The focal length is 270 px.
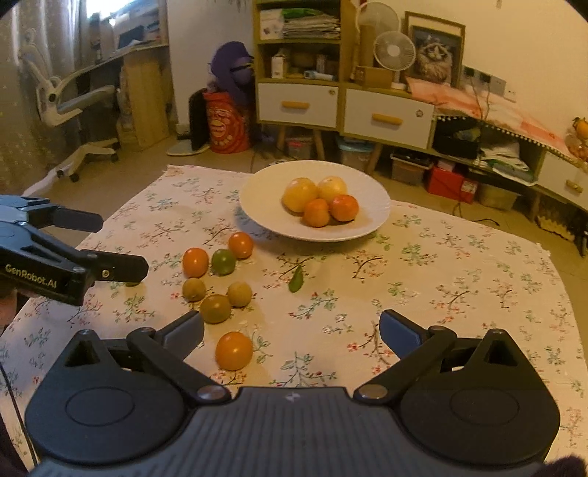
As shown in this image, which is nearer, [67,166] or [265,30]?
[265,30]

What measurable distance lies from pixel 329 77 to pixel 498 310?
1.05 metres

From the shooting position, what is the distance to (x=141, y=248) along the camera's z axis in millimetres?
346

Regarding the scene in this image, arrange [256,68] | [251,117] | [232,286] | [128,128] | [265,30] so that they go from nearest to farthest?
[232,286]
[265,30]
[256,68]
[251,117]
[128,128]

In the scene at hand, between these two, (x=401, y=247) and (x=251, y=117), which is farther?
(x=251, y=117)

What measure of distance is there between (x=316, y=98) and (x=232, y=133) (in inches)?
20.20

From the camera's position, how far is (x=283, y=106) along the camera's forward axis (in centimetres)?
107.9

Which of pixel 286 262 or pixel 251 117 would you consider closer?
pixel 286 262

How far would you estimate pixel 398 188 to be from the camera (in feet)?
3.61

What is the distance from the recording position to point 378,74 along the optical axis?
874mm

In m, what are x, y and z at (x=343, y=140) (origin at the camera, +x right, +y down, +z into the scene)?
(0.235, -0.494, 1.152)

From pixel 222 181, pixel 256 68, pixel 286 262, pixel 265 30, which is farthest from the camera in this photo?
pixel 256 68

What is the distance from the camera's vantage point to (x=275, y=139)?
1238 mm

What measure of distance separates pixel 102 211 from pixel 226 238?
1054 millimetres

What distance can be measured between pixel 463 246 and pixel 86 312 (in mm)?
516

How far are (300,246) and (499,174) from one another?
39.79 inches

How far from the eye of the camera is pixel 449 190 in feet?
3.39

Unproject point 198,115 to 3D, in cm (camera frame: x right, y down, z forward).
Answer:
(-48.8, -70.0, 124.9)

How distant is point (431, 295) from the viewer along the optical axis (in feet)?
0.92

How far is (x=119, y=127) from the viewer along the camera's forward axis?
1.49 m

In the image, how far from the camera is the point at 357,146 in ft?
3.69

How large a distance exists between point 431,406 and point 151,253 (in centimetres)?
36.7

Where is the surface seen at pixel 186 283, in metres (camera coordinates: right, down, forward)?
(-0.113, 0.036, 0.277)
